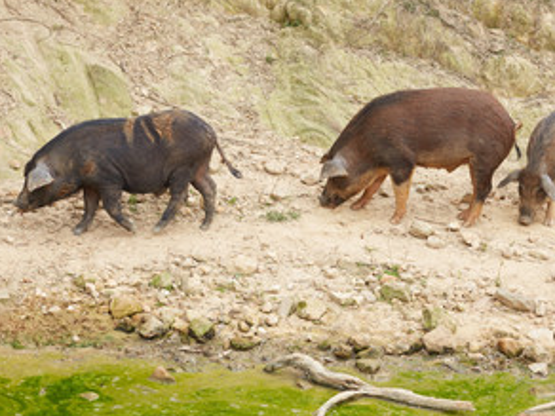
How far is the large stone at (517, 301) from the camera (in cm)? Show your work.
Edge pixels: (494, 293), (535, 309)
True size ≈ 35.4 cm
Apparent size = √((535 - 494)² + (309 - 293)²) = 44 px
Focal length ≈ 860 px
Depth = focal length × true size / apparent size = 860 × 35.4 / 44 = 691.9 cm
